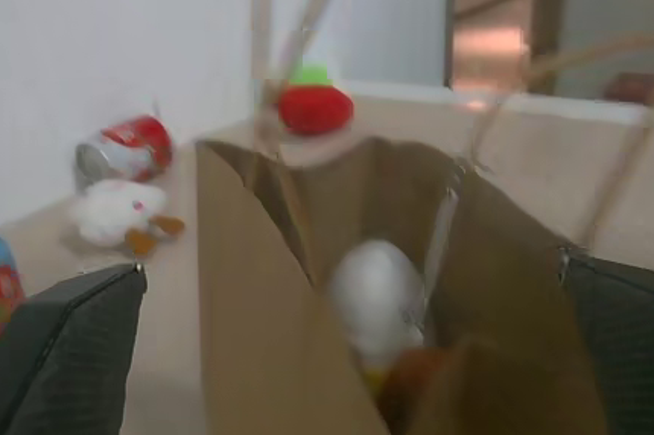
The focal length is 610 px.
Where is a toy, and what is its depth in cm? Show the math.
Location: (117, 210)
Edge pixels: (74, 202), (182, 231)
Size in pixels = sqrt((182 - 74)^2 + (231 - 202)^2) = 112 px
Physical size: about 9.1 cm
Depth = focal length * physical size / size in pixels = 610 * 9.1 / 112 = 49.6 cm
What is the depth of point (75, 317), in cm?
7.4
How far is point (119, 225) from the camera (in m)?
0.49
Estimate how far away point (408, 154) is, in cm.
28.5
